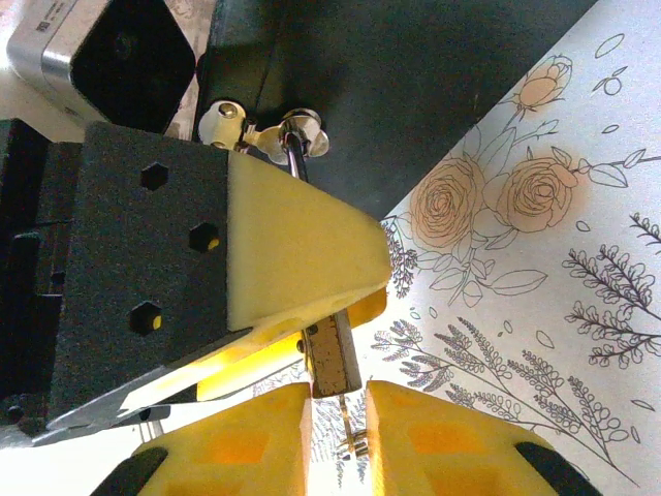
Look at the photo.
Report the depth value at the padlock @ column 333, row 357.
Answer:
About 8.8 cm from the camera.
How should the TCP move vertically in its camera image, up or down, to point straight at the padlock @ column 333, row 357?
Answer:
Move up in the image.
